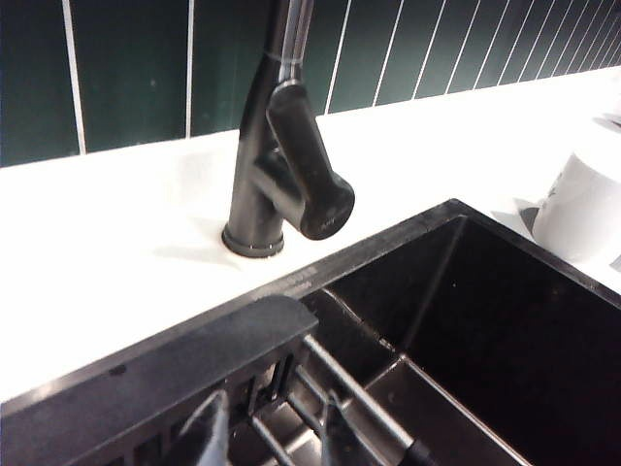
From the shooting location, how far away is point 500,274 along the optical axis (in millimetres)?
433

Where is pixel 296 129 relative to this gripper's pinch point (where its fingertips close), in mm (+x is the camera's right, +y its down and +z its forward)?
(-2, -90, 123)

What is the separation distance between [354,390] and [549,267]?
0.240 m

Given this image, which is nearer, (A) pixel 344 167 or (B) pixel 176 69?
(B) pixel 176 69

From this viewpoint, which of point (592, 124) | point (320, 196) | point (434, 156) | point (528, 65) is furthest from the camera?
point (592, 124)

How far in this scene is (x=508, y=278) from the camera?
0.428 m

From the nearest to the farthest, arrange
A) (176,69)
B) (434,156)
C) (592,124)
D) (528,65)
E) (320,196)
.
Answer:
(320,196) < (176,69) < (434,156) < (528,65) < (592,124)

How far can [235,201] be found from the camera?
315mm

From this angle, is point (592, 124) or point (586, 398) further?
point (592, 124)

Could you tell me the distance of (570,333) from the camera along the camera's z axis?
402 millimetres

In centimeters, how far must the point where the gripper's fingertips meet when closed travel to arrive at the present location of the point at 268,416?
23.6

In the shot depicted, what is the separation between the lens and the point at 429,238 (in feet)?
1.362

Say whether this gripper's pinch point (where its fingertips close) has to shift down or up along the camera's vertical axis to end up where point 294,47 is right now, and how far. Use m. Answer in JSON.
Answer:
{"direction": "up", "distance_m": 0.145}

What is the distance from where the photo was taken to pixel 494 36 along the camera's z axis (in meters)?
0.596

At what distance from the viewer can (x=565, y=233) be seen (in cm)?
43.6

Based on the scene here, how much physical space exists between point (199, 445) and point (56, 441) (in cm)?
16.0

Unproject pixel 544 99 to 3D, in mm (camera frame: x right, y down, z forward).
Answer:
(406, -242, 795)

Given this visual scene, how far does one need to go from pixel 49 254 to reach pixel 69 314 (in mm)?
59

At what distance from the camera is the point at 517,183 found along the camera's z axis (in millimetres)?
542

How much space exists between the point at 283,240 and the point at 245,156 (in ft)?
0.287

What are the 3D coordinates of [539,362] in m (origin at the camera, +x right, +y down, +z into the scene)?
(0.213, 0.125, 0.429)

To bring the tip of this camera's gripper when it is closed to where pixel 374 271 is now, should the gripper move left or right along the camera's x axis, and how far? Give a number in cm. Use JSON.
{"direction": "right", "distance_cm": 5.5}

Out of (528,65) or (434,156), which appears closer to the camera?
(434,156)

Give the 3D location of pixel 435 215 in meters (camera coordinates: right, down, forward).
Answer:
(0.114, -0.019, 0.433)

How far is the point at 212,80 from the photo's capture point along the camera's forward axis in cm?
32.8

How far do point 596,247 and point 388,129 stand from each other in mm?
245

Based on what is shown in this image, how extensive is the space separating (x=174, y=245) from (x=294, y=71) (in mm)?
152
